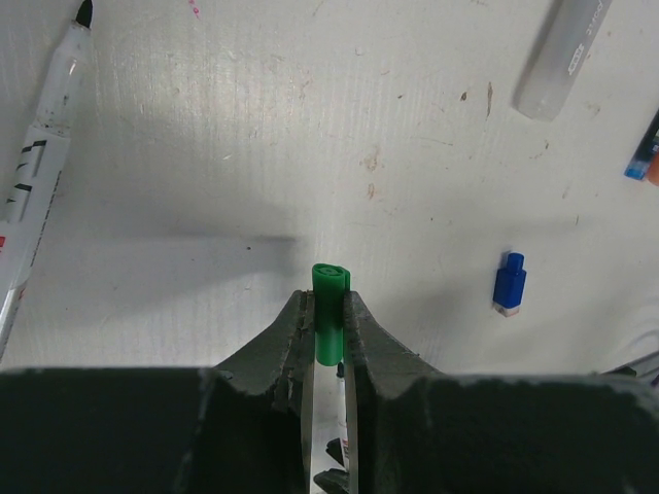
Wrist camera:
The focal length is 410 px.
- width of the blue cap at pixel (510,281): 16 mm
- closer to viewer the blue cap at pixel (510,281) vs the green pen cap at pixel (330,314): the green pen cap
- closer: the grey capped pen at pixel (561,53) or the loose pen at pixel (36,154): the loose pen
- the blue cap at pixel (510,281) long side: 34 mm
